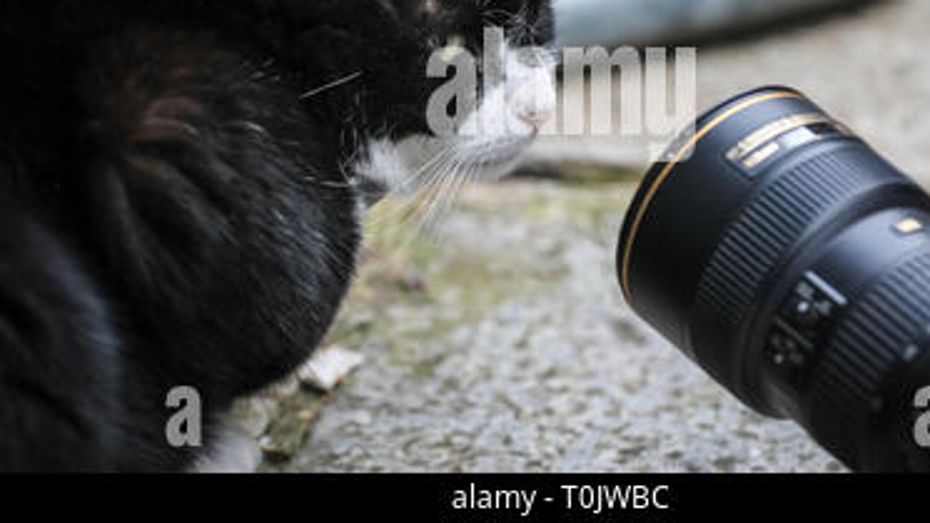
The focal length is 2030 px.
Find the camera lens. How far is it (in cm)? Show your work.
Location: (794, 272)
Endpoints: (684, 133), (908, 407)
Size in the image = √((908 − 684)² + (407 − 133)²) = 354 px
True size ≈ 10.5 cm
Distance from the camera = focal length × true size ÷ size in the image = 2030 × 10.5 ÷ 354 = 60.2 cm
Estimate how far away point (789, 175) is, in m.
0.606
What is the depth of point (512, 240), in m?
0.843
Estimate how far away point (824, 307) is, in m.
0.587
